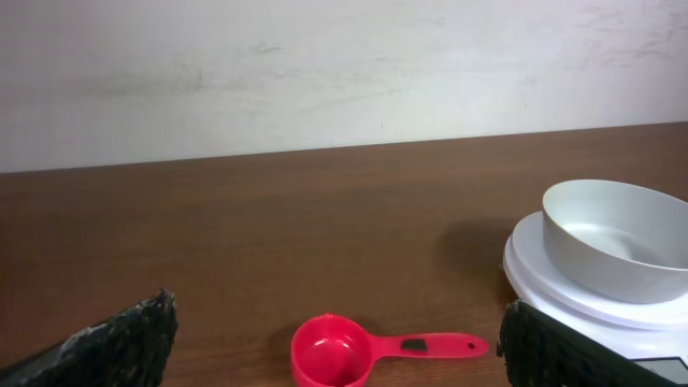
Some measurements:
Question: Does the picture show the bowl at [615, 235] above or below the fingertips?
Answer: Above.

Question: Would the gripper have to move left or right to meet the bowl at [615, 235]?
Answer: Right.

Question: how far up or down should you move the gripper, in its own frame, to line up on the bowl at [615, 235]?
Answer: Down by 10.1 centimetres.

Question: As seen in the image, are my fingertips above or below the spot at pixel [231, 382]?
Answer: Above.

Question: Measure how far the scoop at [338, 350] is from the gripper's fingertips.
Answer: 18.7 centimetres.

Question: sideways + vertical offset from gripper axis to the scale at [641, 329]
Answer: Right by 21.7 centimetres, down by 12.7 centimetres.

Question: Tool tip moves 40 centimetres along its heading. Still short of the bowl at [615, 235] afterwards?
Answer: No.

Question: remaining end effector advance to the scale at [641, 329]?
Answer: 11.3 centimetres.

